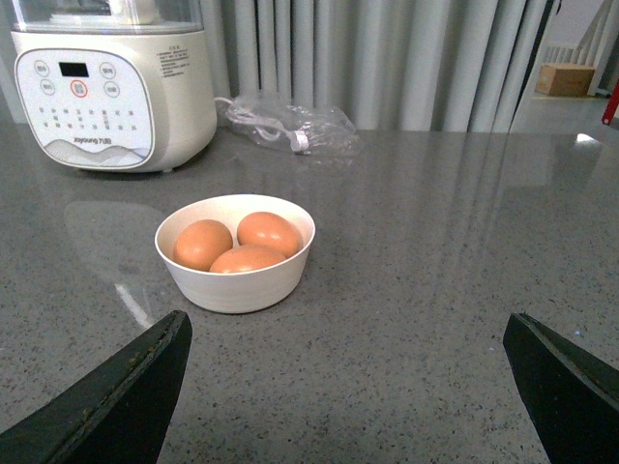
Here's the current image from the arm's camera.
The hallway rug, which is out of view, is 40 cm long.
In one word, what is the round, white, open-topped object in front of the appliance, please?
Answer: Bowl
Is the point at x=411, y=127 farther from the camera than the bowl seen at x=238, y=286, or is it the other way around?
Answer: the point at x=411, y=127
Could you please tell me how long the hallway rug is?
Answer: 40 cm long
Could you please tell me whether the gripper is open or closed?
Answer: The gripper is open.
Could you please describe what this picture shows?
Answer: A white bowl holding three brownish-orange, egg-like objects sits on a dark speckled surface, with a white appliance and a clear plastic bag behind it and two dark gripper fingers in the foreground.
